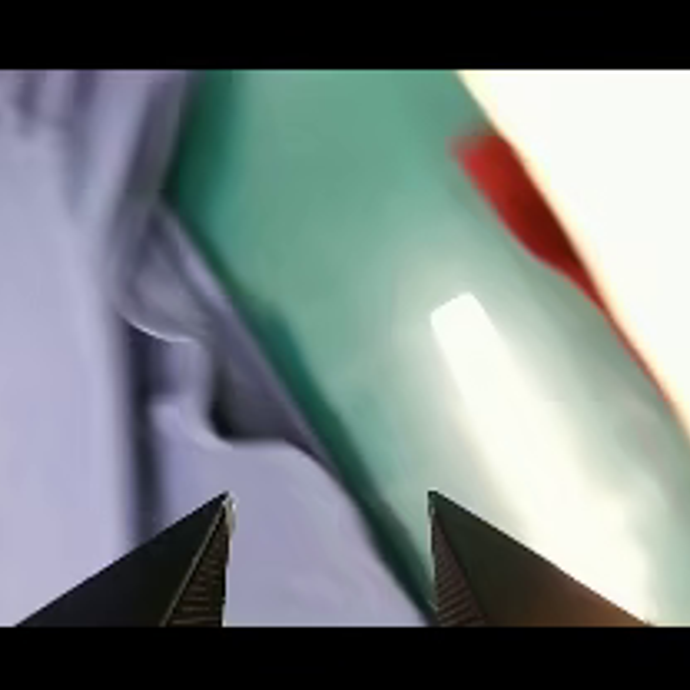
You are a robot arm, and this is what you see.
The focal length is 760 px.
Query: Is the spot at x=578, y=535 at a shallower depth than the spot at x=48, y=187? True or false?
Result: True.
Query: Estimate depth: the spot at x=144, y=131. [centimetres]
Result: The spot at x=144, y=131 sits about 30.7 cm away.
Query: Which sits further from the lens, the spot at x=363, y=399 or the spot at x=81, y=452?
Result: The spot at x=81, y=452 is the more distant one.
Query: For this image, is the spot at x=94, y=515 less than 50 cm away from the camera? True or false?
Result: True.
Query: what is distance of the spot at x=121, y=283 to the camera
[centimetres]
Result: Depth: 33.0 cm.
